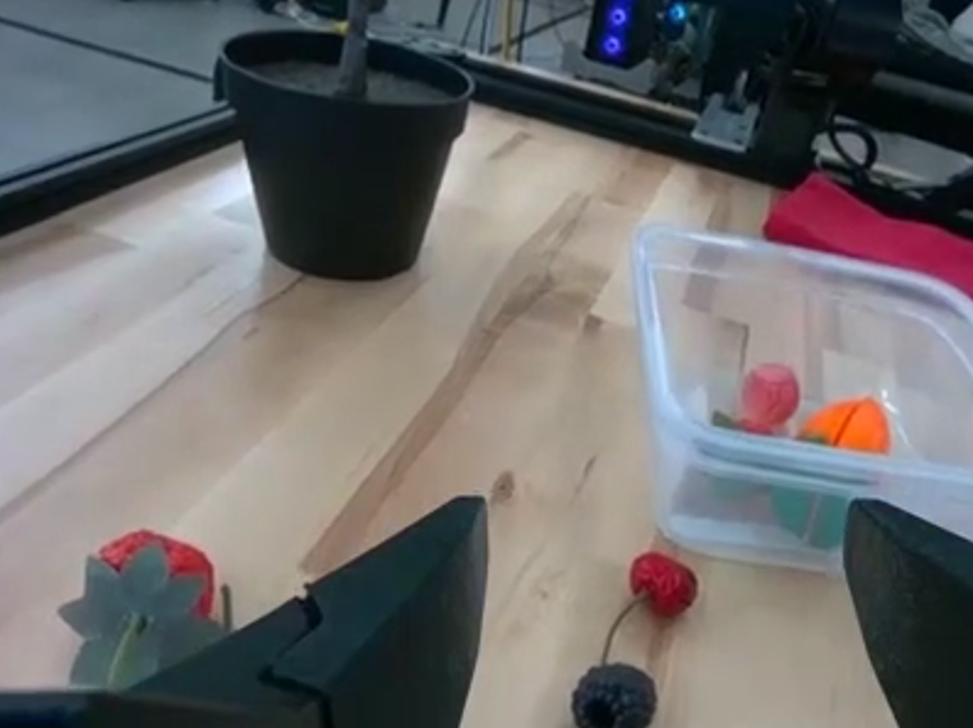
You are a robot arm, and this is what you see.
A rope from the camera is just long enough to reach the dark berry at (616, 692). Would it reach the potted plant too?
no
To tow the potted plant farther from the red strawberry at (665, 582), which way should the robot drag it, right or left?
left
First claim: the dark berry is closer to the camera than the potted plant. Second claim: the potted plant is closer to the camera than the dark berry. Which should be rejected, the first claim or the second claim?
the second claim
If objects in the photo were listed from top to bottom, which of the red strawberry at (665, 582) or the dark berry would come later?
the dark berry
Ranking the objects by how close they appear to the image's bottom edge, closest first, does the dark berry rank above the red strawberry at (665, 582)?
yes
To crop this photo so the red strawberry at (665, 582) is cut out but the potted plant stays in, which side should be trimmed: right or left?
right
